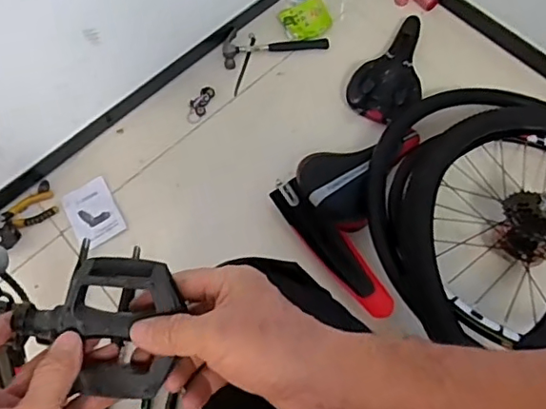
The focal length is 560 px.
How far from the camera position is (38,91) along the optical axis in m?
0.937

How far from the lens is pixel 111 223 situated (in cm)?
105.8

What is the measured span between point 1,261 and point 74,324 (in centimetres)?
17.7

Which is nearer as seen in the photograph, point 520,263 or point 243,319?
point 243,319

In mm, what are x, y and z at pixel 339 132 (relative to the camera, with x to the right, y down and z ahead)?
(132, -145, 1119)

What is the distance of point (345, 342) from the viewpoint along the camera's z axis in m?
0.342

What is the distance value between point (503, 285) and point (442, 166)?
0.242 meters

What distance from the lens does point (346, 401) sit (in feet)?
1.132

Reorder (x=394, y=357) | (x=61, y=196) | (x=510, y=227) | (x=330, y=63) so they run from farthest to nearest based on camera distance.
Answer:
(x=330, y=63), (x=61, y=196), (x=510, y=227), (x=394, y=357)

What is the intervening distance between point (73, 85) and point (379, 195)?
57.2 cm

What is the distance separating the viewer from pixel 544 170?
42.38 inches

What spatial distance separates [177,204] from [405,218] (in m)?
0.421

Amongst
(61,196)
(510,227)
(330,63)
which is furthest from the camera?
(330,63)

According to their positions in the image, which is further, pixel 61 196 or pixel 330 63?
pixel 330 63

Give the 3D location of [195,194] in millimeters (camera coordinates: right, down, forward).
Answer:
(-148, -20, 1064)

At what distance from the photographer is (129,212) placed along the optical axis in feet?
3.502

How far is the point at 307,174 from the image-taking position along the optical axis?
100.8 centimetres

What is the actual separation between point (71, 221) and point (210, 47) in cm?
46.6

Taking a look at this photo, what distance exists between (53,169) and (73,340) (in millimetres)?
810

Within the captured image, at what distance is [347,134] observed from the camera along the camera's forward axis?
3.635 ft

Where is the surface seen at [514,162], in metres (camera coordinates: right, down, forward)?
(0.448, -0.082, 1.072)

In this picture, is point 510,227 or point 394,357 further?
point 510,227

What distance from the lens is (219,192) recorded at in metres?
1.051
